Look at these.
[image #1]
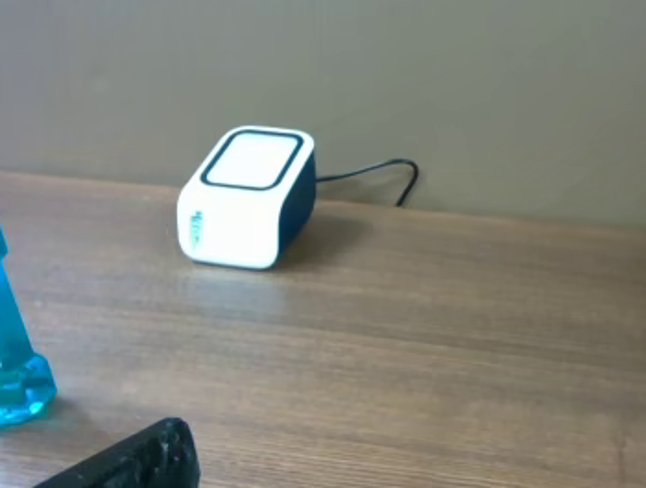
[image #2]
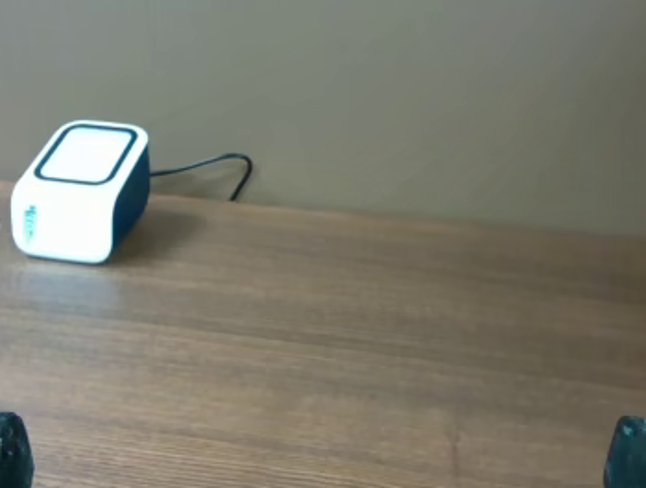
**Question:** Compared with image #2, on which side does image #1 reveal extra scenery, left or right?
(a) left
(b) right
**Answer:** a

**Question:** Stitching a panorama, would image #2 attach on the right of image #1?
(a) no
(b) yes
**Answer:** b

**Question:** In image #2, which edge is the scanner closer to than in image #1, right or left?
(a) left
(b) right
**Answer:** a

